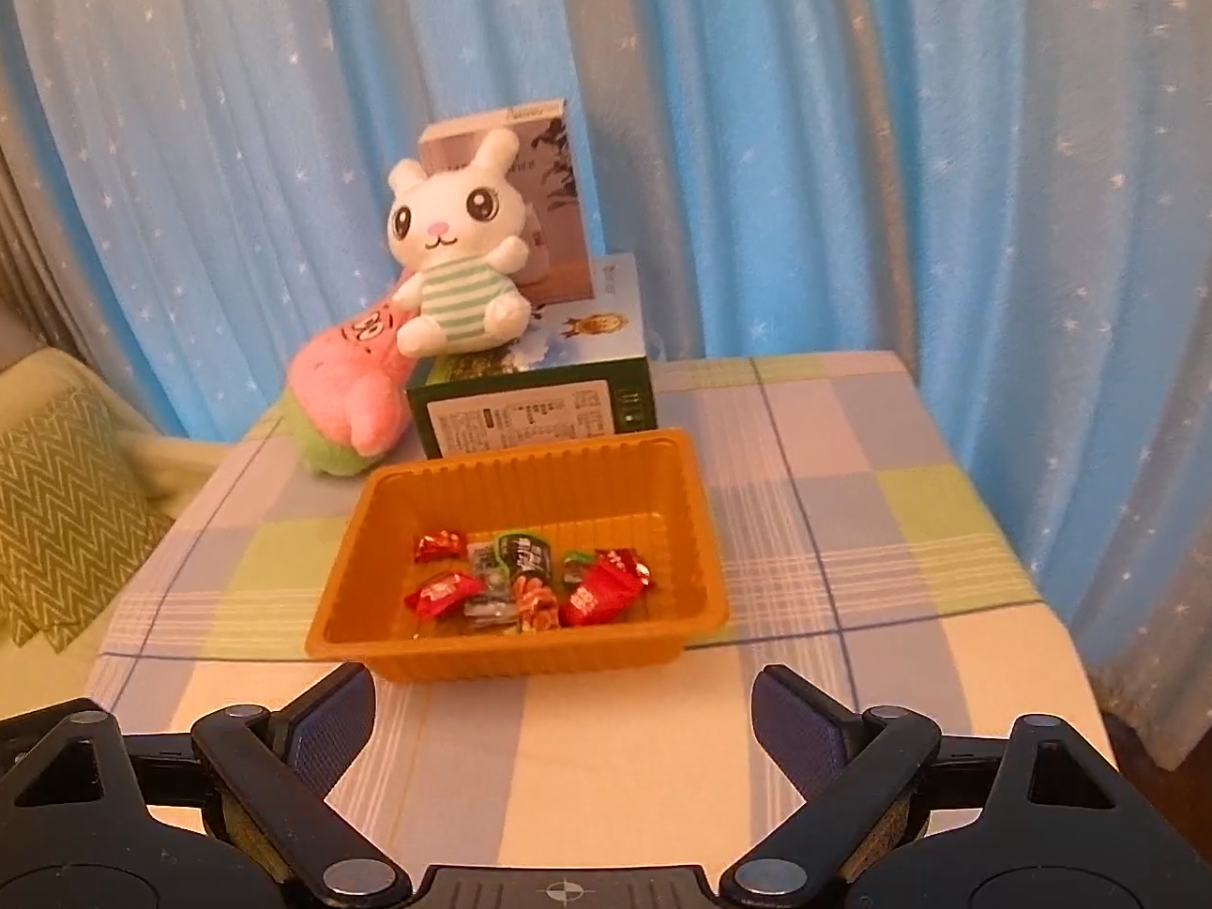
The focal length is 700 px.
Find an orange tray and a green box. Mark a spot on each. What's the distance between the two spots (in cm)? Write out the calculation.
Orange tray: pixel (630, 490), depth: about 58.4 cm
Green box: pixel (573, 375), depth: about 56.0 cm
Offset across the image: about 10.3 cm
Depth offset = 58.4 - 56.0 = 2.4 cm
Distance = sqrt(offset across the image^2 + depth offset^2) = sqrt(10.3^2 + 2.4^2) = 10.6 cm
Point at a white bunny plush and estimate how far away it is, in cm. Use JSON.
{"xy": [453, 223], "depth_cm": 53.5}
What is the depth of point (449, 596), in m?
0.50
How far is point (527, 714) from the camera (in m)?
0.46
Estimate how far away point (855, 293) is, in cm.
76.1
